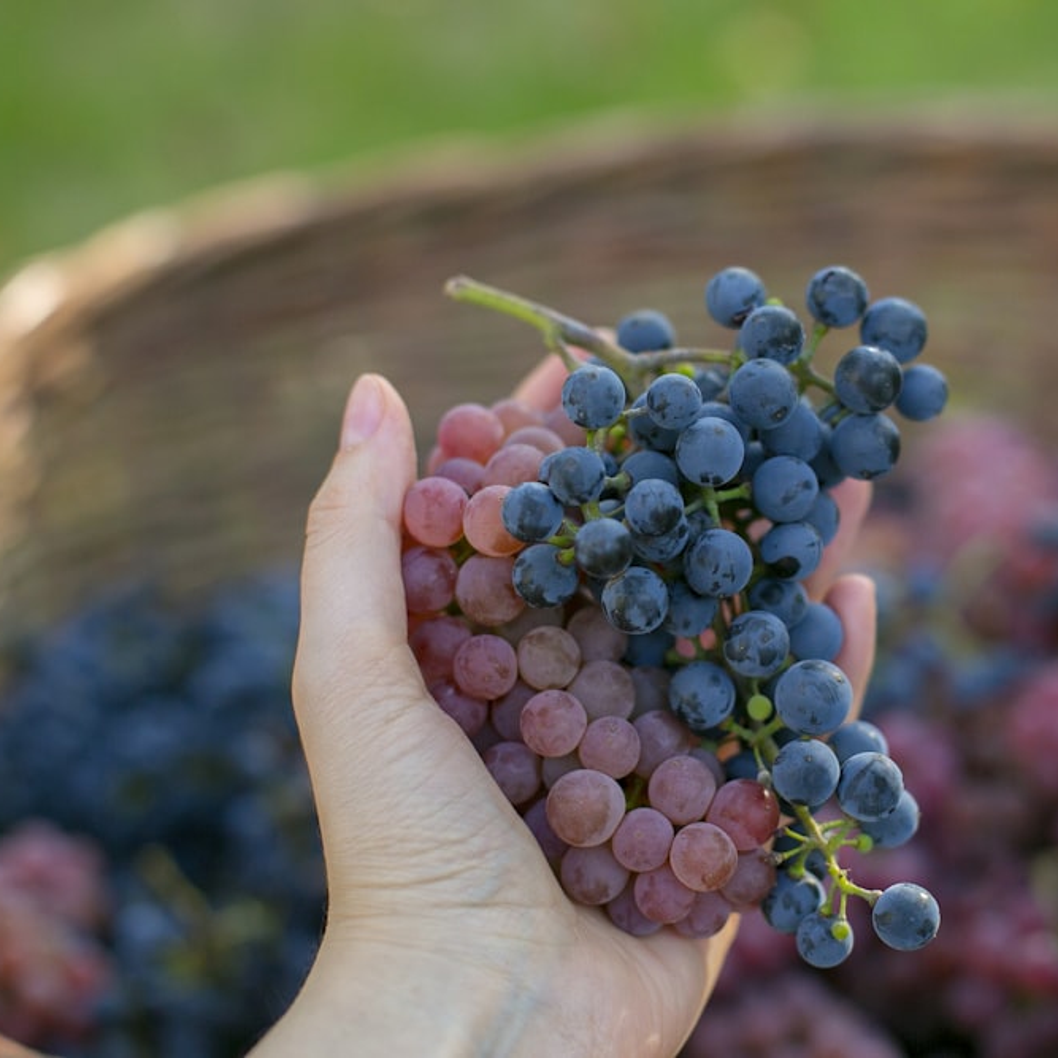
- the spot at (609, 778)–the bunch of grapes at pixel (674, 609) distance: 1.3 inches.
- the spot at (609, 778) observed depth: 16.4 inches.
- lens-to-bunch of grapes at pixel (674, 609) distance: 16.4 inches.
- distance camera to the spot at (405, 555): 17.2 inches.
- estimated depth of the spot at (768, 367): 16.4 inches.
- camera depth of the spot at (778, 365): 16.5 inches.
